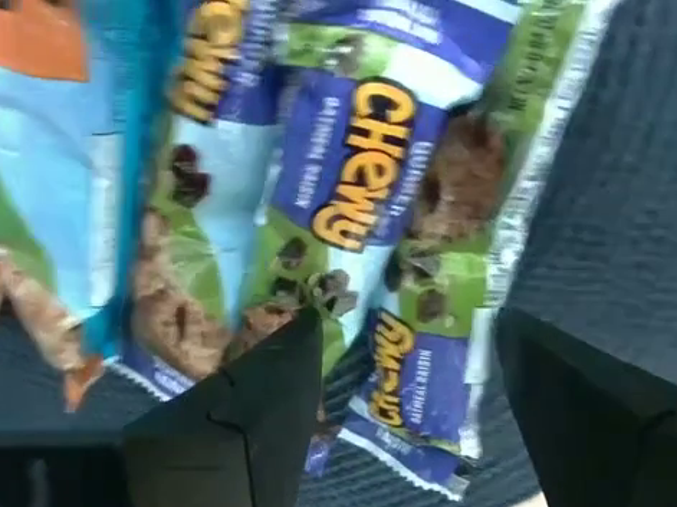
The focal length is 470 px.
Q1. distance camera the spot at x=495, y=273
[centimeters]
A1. I'd say 10.0 centimeters.

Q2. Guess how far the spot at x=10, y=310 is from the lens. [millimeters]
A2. Maybe 142 millimeters.

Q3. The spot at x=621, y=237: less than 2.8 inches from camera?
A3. No

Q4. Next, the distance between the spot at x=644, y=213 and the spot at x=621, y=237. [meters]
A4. roughly 0.008 meters

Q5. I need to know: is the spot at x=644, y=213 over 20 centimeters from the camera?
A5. No

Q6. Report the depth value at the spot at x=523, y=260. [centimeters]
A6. Depth: 11.5 centimeters.

